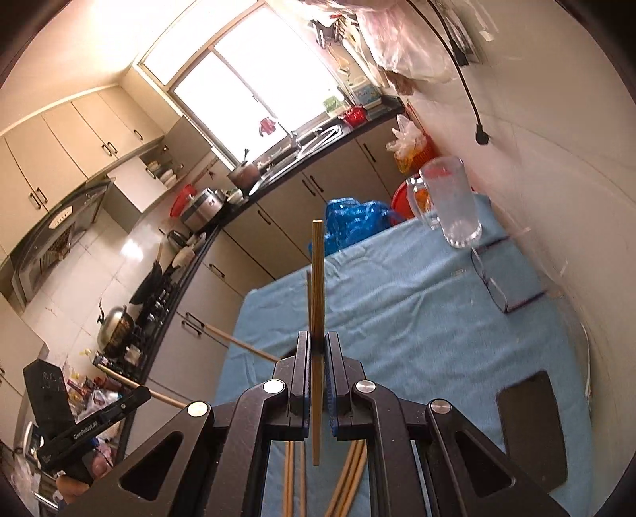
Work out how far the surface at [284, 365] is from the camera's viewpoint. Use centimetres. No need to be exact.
9 cm

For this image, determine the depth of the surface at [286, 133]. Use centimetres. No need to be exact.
171 cm

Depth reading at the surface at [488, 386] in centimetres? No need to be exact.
23 cm

